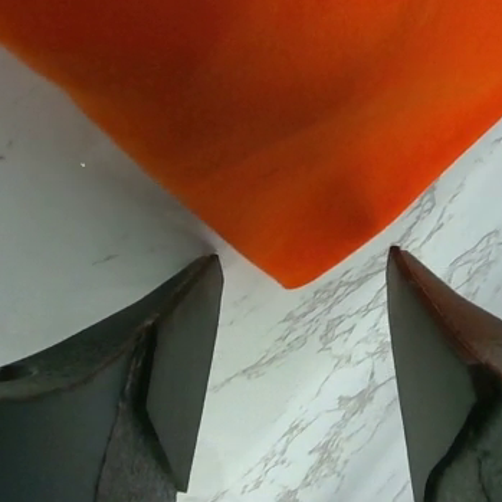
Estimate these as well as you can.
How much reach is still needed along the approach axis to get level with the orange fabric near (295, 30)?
about 1.0 in
